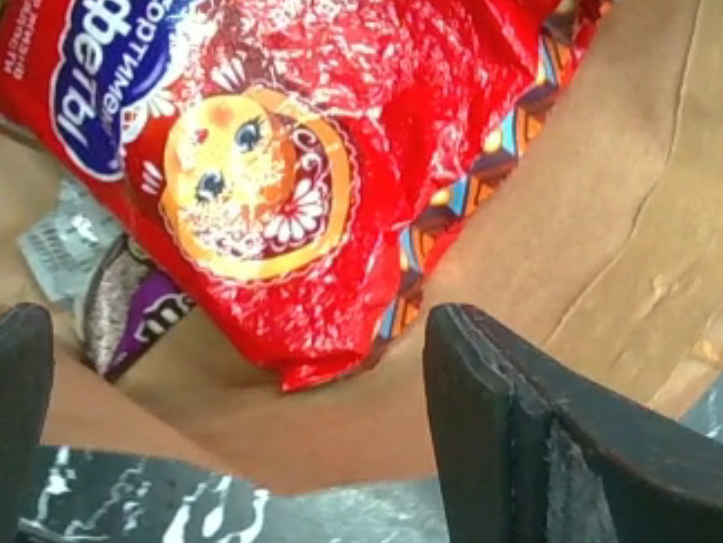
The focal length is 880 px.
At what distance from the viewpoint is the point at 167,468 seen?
41.7 centimetres

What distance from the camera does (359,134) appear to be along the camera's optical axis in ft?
0.962

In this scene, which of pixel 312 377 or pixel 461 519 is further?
pixel 312 377

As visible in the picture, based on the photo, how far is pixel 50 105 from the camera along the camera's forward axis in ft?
1.039

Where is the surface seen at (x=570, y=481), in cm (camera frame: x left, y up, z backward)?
(-2.0, -2.0, -8.9)

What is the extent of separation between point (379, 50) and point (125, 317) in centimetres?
16.2

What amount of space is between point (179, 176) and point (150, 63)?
39mm

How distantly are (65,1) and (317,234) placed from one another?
0.124m

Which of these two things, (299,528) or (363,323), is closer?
(363,323)

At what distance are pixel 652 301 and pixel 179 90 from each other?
6.35 inches

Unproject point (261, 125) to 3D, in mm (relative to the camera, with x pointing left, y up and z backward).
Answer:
(34, 49, -291)

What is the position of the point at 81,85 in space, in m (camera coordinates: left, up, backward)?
(0.101, 0.067, -0.305)

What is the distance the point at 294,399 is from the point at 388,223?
6.7cm

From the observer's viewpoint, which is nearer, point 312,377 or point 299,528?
point 312,377

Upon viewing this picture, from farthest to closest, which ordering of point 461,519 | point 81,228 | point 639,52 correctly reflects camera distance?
point 81,228 > point 639,52 > point 461,519

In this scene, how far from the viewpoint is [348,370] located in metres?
0.295

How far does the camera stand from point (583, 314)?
0.265 metres

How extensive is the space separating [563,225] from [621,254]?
2.5cm

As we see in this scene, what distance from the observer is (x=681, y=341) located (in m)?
0.240

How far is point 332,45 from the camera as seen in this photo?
29.2 centimetres

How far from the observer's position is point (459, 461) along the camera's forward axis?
0.133 meters

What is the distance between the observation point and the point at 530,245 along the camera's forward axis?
0.963 ft

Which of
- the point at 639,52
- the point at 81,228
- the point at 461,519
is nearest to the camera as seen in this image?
the point at 461,519
